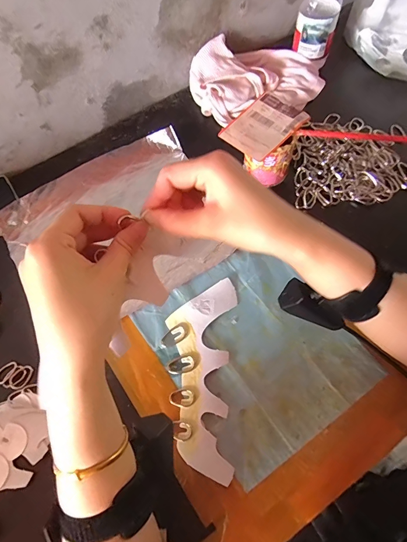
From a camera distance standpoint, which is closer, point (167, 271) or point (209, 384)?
point (209, 384)

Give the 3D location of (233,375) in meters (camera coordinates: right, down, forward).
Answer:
(0.035, 0.121, 0.391)

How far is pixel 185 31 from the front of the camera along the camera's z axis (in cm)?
52.3

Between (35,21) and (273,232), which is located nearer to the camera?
(273,232)

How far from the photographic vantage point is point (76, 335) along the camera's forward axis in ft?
0.68

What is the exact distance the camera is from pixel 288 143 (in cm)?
44.4

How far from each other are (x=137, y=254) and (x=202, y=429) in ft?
0.69

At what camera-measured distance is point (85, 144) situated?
1.814 ft

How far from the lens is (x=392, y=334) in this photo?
12.69 inches

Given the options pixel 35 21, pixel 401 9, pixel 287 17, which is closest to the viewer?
pixel 35 21

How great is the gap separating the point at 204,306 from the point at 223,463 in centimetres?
17.3

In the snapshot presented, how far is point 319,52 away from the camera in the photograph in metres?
0.56

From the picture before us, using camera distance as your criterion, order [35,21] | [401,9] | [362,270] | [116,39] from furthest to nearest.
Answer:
[401,9], [116,39], [35,21], [362,270]

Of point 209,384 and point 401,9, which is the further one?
point 401,9

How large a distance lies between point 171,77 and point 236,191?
0.43 metres

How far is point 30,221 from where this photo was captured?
19.17 inches

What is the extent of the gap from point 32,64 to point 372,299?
1.628 ft

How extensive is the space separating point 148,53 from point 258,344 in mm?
464

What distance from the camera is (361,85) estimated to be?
2.049 ft

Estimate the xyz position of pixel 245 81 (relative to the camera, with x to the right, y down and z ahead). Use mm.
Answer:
(70, -315, 560)

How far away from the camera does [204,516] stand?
0.34 meters

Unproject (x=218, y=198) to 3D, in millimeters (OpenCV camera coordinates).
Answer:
(12, -54, 251)

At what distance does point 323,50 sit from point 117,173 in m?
0.40
